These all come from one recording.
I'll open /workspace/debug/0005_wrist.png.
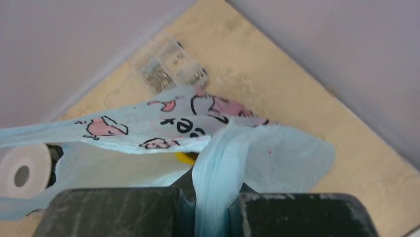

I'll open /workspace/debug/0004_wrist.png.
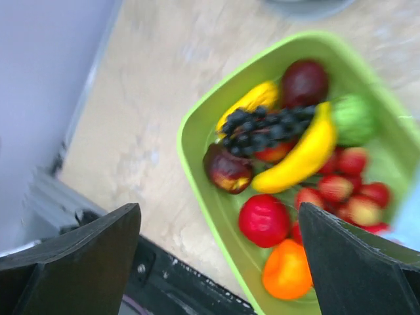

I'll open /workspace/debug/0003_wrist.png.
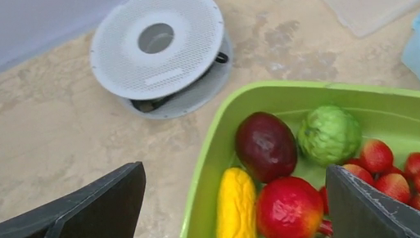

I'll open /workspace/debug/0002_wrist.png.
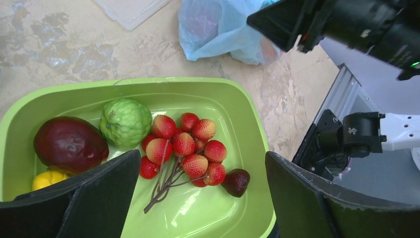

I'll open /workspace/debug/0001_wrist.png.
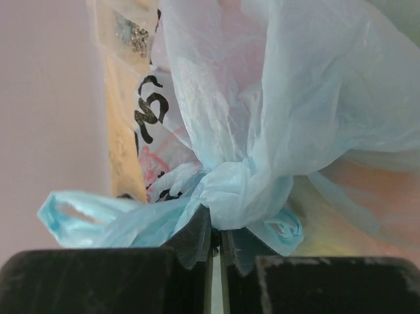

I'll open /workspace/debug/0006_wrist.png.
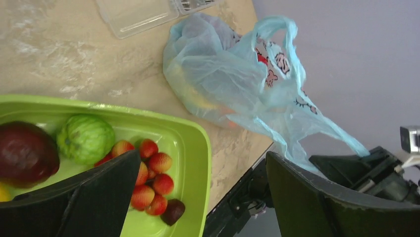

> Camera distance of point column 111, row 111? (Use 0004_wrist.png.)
Approx. 63.0 cm.
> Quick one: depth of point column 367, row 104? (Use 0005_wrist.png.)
Approx. 39.4 cm.
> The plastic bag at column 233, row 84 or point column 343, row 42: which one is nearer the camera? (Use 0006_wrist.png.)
The plastic bag at column 233, row 84.
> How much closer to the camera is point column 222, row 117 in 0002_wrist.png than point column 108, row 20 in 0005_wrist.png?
12.7 cm.
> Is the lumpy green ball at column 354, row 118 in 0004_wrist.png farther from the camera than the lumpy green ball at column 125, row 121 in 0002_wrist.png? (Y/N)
Y.
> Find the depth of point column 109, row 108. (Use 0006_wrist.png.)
Approx. 29.6 cm.
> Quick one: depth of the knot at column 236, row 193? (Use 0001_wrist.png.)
Approx. 11.9 cm.
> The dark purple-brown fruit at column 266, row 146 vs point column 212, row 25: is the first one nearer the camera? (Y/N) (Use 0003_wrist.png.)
Y.
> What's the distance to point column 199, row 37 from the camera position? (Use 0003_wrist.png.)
Approx. 49.2 cm.
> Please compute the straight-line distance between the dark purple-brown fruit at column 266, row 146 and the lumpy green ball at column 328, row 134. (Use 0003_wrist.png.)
Approx. 7.1 cm.
